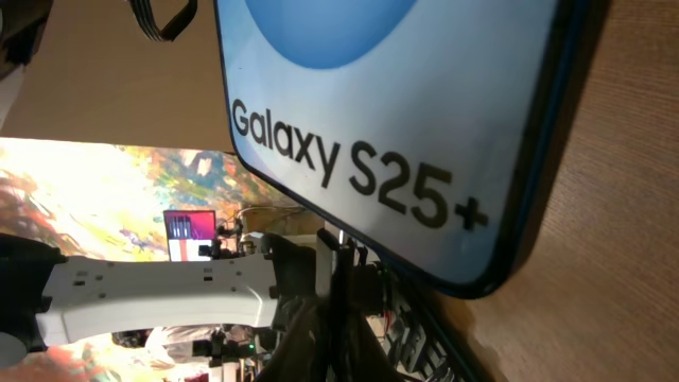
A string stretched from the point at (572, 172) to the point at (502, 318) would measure 134 mm.
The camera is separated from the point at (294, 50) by 61 mm.
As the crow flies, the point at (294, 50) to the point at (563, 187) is 243 mm.
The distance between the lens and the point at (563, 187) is 238 mm.
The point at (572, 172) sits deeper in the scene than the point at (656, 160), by 43 mm.
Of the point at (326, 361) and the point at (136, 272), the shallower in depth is the point at (326, 361).
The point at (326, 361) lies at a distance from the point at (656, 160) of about 217 mm.
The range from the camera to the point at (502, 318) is 286 mm.
